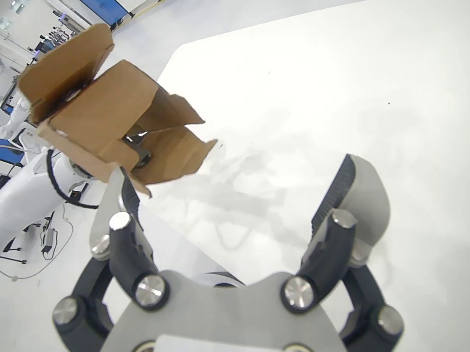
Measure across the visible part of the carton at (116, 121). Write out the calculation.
Physical size ≈ 12.3 cm
Edge pixels: (45, 54), (176, 178)
Size in the image = √((176 - 45)² + (178 - 54)²) = 180 px
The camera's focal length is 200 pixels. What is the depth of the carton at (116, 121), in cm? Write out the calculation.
Depth = focal length × physical size / size in the image = 200 × 12.3 / 180 = 13.7 cm
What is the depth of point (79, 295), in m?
0.067
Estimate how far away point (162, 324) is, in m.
0.051
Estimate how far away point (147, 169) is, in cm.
19.4
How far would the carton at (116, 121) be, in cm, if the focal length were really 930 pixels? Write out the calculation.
Depth = focal length × physical size / size in the image = 930 × 12.3 / 180 = 63.5 cm
